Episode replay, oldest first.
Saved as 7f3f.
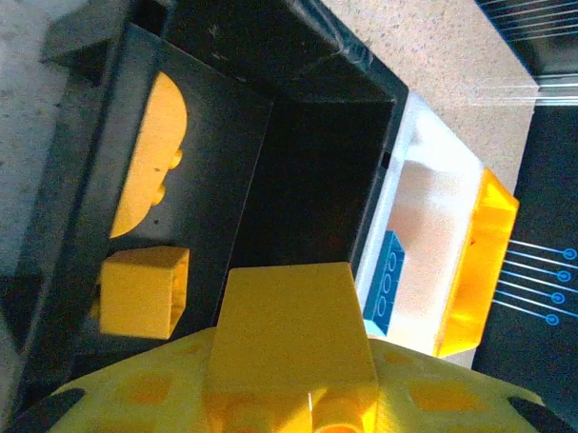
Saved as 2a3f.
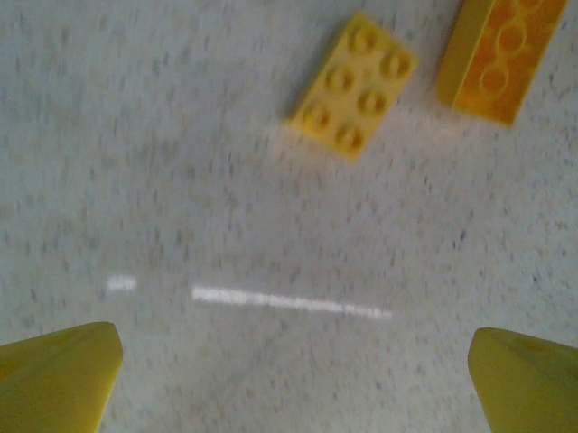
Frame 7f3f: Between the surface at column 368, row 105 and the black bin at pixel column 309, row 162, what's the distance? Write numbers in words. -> Four centimetres
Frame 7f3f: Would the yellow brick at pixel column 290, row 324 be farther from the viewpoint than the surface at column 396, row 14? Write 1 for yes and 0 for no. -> 0
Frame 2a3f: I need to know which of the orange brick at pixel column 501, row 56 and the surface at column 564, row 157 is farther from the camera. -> The surface at column 564, row 157
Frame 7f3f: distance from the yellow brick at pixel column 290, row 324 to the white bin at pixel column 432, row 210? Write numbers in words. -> Twenty-one centimetres
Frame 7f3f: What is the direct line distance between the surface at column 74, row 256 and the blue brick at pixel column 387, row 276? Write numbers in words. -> Twenty centimetres
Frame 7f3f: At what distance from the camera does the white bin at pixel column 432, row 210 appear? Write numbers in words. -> Twenty-six centimetres
